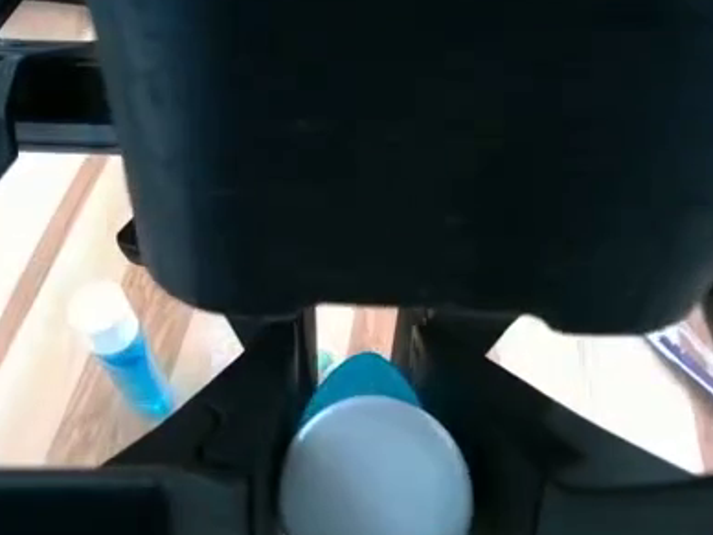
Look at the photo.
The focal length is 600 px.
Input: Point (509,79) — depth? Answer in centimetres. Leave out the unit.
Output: 3.3
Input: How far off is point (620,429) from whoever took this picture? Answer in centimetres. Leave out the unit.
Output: 30.8
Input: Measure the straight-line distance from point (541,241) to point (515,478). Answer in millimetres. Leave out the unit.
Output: 36
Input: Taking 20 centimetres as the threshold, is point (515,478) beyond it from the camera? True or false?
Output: False
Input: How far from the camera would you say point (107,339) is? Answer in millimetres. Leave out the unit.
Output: 224
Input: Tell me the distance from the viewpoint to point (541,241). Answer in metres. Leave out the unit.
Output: 0.041
